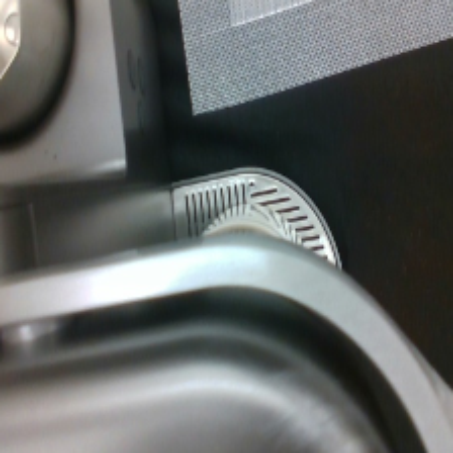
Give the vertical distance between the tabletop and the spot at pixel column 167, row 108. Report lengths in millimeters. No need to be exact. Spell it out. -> zero millimetres
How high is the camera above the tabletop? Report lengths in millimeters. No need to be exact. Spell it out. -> four hundred nine millimetres
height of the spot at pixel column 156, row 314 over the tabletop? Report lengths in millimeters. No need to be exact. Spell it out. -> two hundred eighty-six millimetres
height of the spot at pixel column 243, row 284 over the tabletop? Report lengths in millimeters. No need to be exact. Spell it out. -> two hundred ninety millimetres
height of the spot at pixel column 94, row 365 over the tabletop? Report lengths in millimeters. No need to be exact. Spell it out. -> two hundred ninety-nine millimetres
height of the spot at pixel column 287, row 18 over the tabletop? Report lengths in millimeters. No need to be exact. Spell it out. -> zero millimetres
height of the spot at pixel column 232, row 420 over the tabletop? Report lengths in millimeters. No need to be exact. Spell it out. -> three hundred six millimetres
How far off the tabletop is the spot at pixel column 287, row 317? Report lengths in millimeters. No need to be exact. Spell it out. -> two hundred eighty-seven millimetres
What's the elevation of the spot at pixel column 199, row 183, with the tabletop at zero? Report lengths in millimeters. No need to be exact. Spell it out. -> nineteen millimetres
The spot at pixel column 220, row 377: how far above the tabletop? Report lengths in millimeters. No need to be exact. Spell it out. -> three hundred three millimetres
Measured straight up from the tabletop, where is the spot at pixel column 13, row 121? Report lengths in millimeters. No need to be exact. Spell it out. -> one hundred forty-five millimetres
